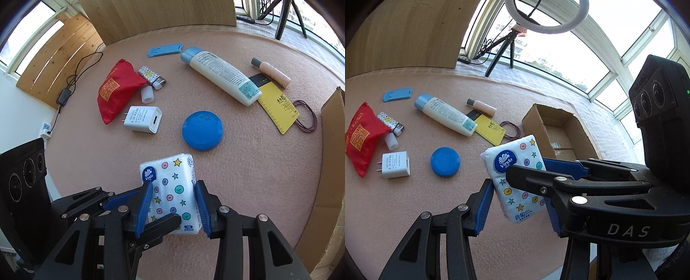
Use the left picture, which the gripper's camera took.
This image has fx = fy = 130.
Q1. Let me know the depth of the blue round lid at (203, 130). Answer in a sentence.
A1. The blue round lid at (203, 130) is at a depth of 150 millimetres.

Q2. what is distance of the cream lotion tube at (222, 75) to the camera
Answer in a sentence.
A2. Looking through the camera, the cream lotion tube at (222, 75) is about 148 millimetres away.

Q3. In the actual world, the white charger at (143, 120) is how far from the cream lotion tube at (222, 75)? Answer in a sentence.
A3. The actual distance between the white charger at (143, 120) and the cream lotion tube at (222, 75) is close to 122 millimetres.

Q4. Tell me the distance between the camera and the red pouch at (116, 90). Answer in a sentence.
A4. The red pouch at (116, 90) lies at roughly 186 millimetres from the camera.

Q5. Kindly provide the distance between the yellow ruler card at (278, 108) and the pink felt table at (248, 172). Answer in a sentence.
A5. A straight line from the yellow ruler card at (278, 108) to the pink felt table at (248, 172) would be 101 millimetres long.

Q6. is pixel (152, 189) nearer to camera compared to the white charger at (143, 120)
(Y/N)
A6. Y

Q7. What's the depth of the pink felt table at (248, 172) in this frame? Answer in a sentence.
A7. The pink felt table at (248, 172) sits 133 millimetres from the camera.

Q8. Could you check which is nearer to the camera, the tissue pack at (172, 192) or the yellow ruler card at (278, 108)? Answer in a sentence.
A8. Between the tissue pack at (172, 192) and the yellow ruler card at (278, 108), the lens is nearest to the tissue pack.

